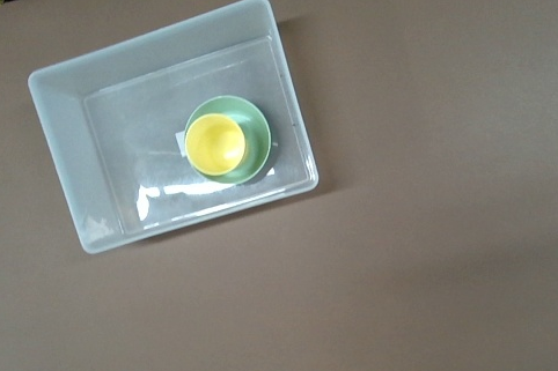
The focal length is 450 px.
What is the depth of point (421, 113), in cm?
63.1
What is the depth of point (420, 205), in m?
0.644
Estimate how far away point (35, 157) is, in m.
0.671
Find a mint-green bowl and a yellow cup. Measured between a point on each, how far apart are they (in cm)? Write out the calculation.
Mint-green bowl: pixel (235, 106), depth: about 60.8 cm
Yellow cup: pixel (214, 138), depth: about 57.4 cm
Gap across the image: about 5.5 cm
Depth gap = 60.8 - 57.4 = 3.4 cm
Total distance = sqrt(gap across the image^2 + depth gap^2) = sqrt(5.5^2 + 3.4^2) = 6.5 cm
